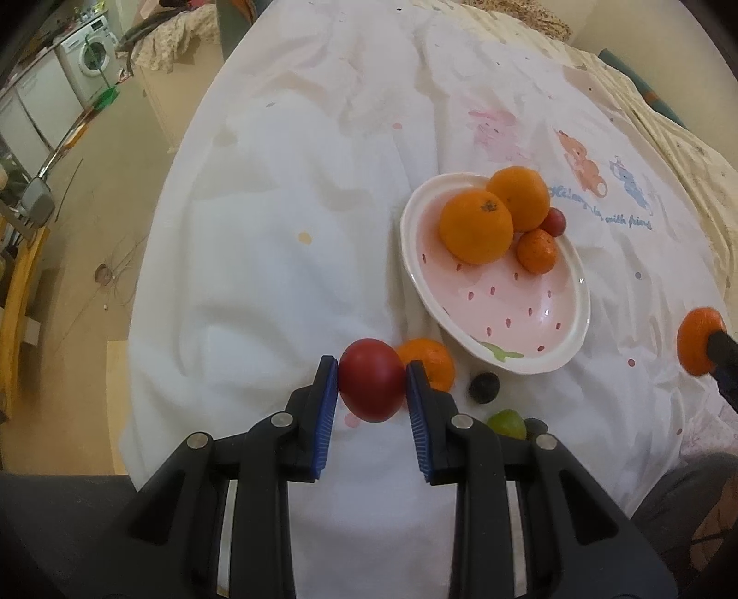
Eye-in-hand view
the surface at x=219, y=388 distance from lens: 14.9 centimetres
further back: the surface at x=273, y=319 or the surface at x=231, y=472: the surface at x=273, y=319
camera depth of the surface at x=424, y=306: 20.2 centimetres
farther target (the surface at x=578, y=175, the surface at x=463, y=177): the surface at x=578, y=175
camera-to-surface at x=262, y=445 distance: 6.5 centimetres
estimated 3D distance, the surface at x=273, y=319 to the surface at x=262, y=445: 11.2 centimetres
